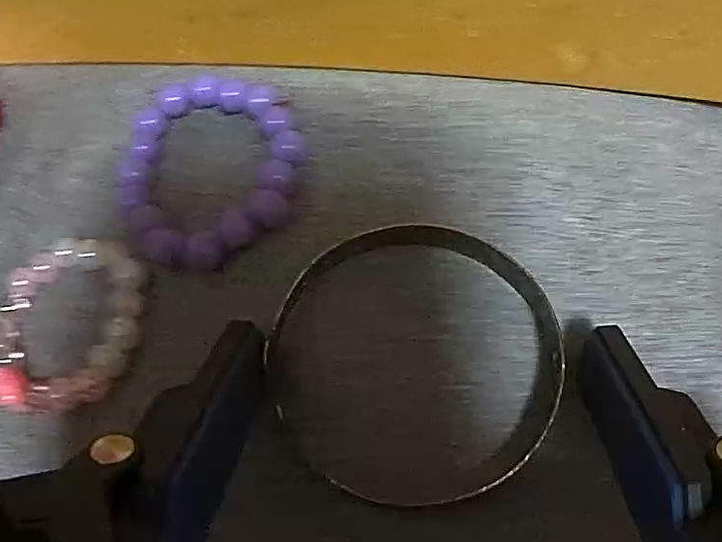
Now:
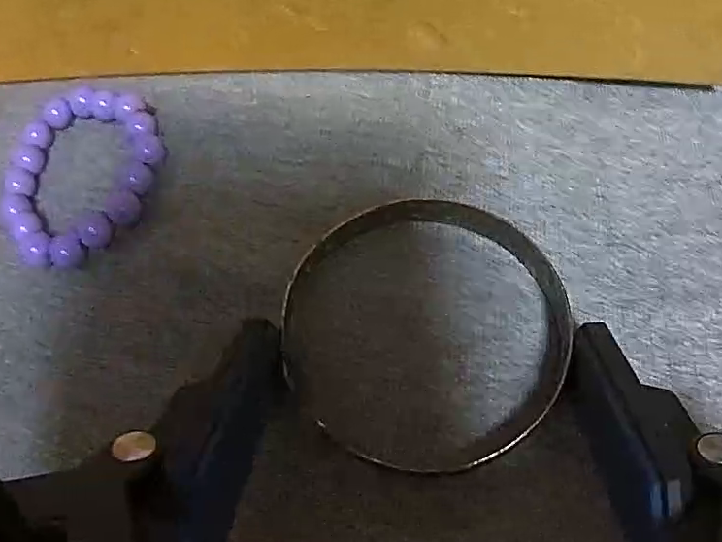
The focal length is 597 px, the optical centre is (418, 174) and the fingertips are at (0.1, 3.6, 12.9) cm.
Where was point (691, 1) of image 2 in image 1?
out of view
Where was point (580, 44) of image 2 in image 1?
[685, 67]
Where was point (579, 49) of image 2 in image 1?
[684, 72]
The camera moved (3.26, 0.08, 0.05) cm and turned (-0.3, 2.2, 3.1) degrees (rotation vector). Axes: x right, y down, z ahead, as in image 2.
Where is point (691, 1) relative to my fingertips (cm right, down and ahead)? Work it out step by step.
In image 1: out of view, so can't triangulate
Estimated depth ~ 14.4 cm
Right of the camera ~ 7.4 cm
Down from the camera ~ -4.6 cm
Offset = (right, down, depth) - fingertips = (7.4, -4.6, 14.4) - (0.1, 3.6, 12.9) = (7.3, -8.2, 1.5) cm
If I closed now, would that point be between the fingertips? no
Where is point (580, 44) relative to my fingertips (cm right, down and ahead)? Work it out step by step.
In image 1: (685, 67)
Lens distortion: too large to triangulate
Estimated depth ~ 15.9 cm
Right of the camera ~ 4.5 cm
Down from the camera ~ -3.6 cm
Offset = (right, down, depth) - fingertips = (4.5, -3.6, 15.9) - (0.1, 3.6, 12.9) = (4.4, -7.2, 3.0) cm
If I closed now, would that point be between the fingertips? no
